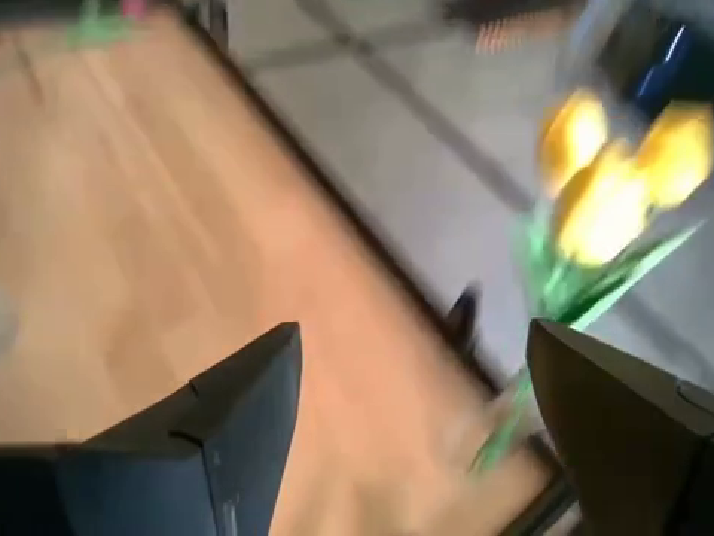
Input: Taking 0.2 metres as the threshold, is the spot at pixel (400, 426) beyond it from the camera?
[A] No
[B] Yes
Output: [B] Yes
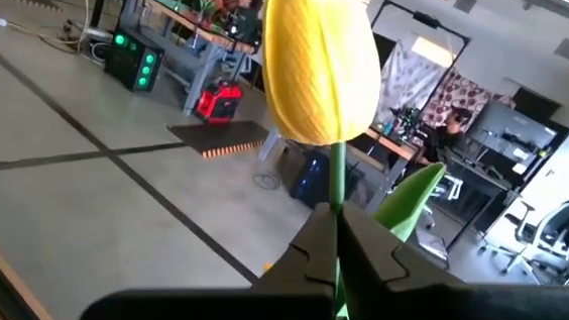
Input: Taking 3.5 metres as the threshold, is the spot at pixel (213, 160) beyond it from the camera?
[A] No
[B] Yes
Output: [A] No
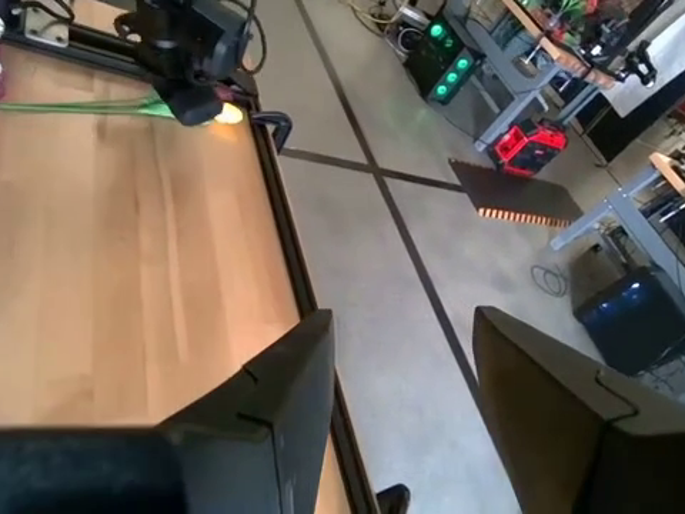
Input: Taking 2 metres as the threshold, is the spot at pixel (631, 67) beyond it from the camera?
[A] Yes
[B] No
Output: [A] Yes
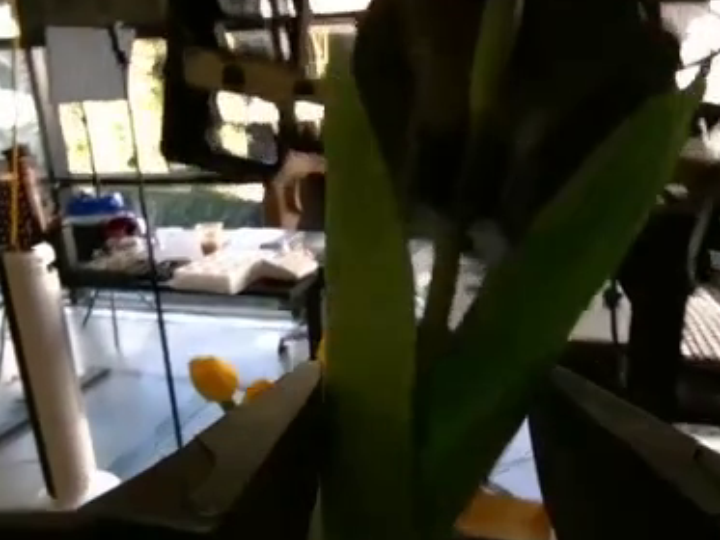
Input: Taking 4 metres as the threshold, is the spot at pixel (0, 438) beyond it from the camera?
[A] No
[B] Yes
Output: [A] No
